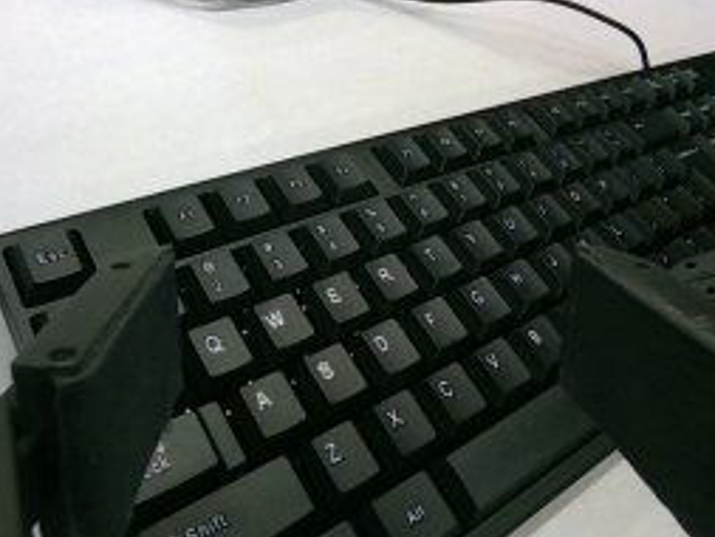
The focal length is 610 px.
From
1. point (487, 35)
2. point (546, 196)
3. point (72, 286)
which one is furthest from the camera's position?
point (487, 35)

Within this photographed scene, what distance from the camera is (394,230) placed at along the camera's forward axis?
0.635 feet

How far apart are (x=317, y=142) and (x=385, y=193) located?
0.049m

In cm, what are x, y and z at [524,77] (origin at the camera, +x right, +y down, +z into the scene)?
(8.7, -10.1, 32.3)

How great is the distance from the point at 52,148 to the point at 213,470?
5.03 inches

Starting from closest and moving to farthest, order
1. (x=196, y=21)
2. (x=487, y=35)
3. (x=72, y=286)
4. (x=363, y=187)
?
(x=72, y=286) < (x=363, y=187) < (x=196, y=21) < (x=487, y=35)

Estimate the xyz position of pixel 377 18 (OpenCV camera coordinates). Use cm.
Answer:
(1.0, -13.0, 31.4)

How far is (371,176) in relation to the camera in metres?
0.211

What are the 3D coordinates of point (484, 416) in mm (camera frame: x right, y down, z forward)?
(34, 40, 171)

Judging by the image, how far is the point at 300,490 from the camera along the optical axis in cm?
14.1

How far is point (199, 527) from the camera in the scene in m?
0.129

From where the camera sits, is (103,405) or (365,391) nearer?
(103,405)

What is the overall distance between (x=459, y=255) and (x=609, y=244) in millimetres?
61

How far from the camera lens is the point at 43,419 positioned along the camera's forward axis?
0.063 metres

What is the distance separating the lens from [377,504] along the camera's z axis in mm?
144

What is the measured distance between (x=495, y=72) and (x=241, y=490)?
0.254 meters

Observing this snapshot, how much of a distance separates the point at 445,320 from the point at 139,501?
9.5 centimetres

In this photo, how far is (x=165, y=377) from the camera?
0.288 ft

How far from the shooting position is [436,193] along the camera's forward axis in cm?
21.5

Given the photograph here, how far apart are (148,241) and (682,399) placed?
0.135 m

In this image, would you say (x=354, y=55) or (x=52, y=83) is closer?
(x=52, y=83)

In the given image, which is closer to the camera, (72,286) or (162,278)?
(162,278)

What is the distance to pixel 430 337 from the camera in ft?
0.576
